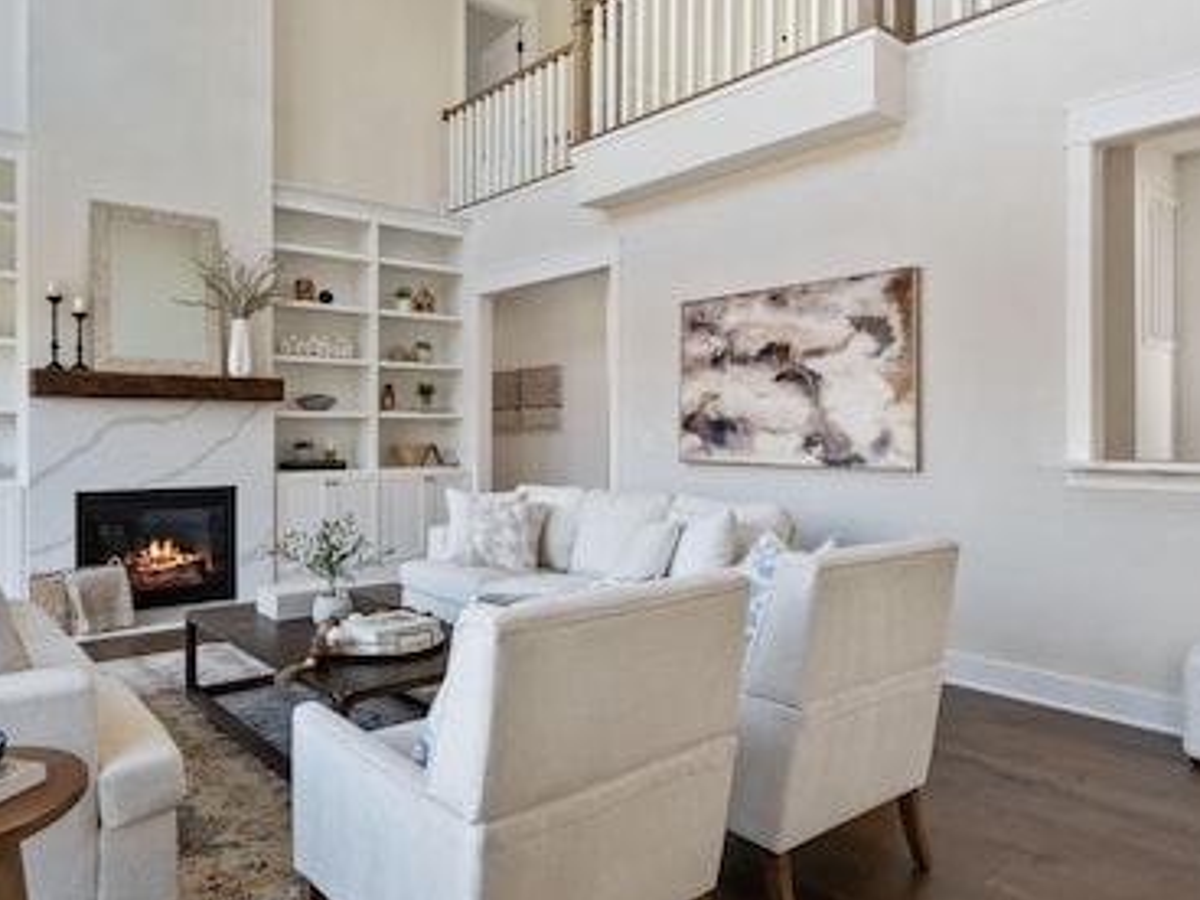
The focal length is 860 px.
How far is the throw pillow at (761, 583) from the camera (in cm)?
223.6
